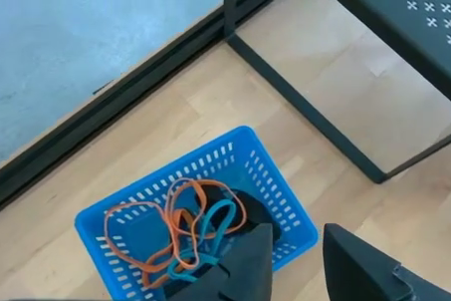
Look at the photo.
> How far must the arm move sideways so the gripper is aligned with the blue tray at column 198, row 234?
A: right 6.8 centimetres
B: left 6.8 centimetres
B: left 6.8 centimetres
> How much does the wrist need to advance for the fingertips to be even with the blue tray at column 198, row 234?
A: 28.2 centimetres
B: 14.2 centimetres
B: 14.2 centimetres
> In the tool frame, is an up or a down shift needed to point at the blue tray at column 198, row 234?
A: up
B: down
B: down
